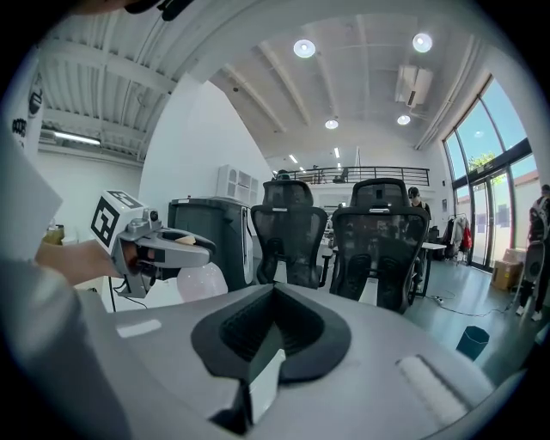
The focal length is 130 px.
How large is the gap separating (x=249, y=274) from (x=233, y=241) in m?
0.455

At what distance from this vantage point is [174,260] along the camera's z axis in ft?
0.459

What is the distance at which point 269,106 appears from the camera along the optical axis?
13.464 feet

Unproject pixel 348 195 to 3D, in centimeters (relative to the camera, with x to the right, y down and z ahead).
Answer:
(299.5, -102.0, 485.0)

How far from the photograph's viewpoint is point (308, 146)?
17.076 feet

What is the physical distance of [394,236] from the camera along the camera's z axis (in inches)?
20.14

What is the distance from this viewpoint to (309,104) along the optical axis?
3921 mm

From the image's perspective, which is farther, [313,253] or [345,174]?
[345,174]

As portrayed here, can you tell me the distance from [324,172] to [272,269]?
18.566ft

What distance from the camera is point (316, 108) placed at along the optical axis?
13.320ft

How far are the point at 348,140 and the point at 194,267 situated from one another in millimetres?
6463

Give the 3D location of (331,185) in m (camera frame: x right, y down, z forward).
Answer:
(2.337, -1.473, 5.068)

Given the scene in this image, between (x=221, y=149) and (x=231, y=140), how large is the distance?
392 mm

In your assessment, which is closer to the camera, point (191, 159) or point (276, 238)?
point (276, 238)

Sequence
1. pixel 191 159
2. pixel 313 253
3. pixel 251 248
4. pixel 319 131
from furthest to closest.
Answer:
pixel 319 131 → pixel 191 159 → pixel 251 248 → pixel 313 253

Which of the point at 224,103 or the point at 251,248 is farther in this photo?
the point at 224,103

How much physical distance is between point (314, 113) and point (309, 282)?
6099 millimetres

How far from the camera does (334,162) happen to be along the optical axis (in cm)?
521.5

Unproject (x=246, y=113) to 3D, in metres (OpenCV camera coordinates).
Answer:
(-1.152, -4.252, 4.198)

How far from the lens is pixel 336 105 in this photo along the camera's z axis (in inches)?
144.34

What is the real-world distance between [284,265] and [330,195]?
16.712ft

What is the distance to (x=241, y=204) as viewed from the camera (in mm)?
1083

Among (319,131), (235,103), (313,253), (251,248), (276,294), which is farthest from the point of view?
(319,131)
